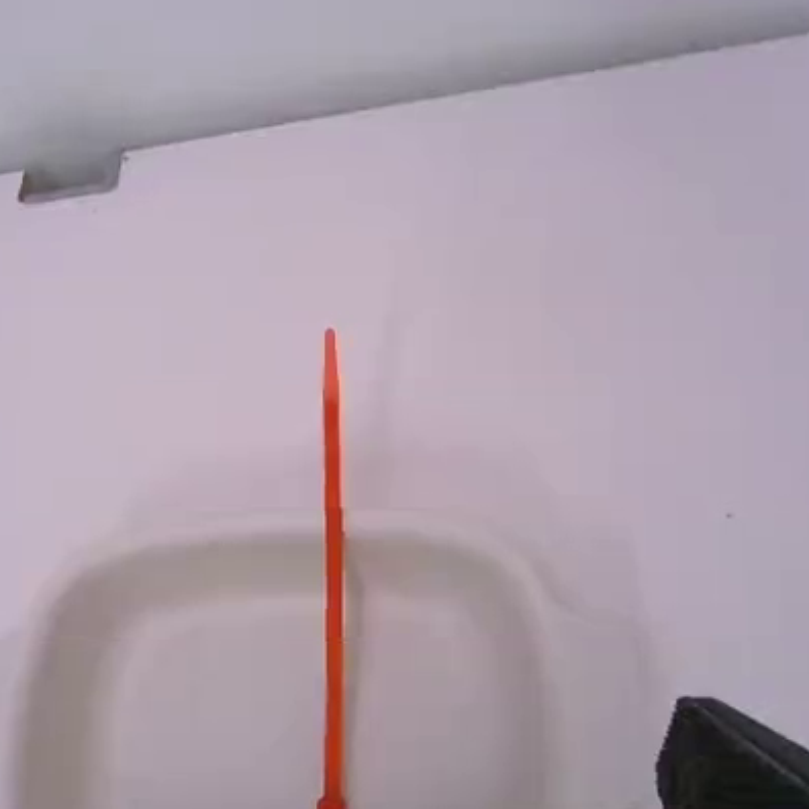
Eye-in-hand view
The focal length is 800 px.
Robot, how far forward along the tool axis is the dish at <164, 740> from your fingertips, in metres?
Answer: 0.16 metres
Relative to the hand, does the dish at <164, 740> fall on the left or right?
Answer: left
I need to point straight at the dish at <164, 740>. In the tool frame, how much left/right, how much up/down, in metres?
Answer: left by 0.05 metres and down by 0.16 metres
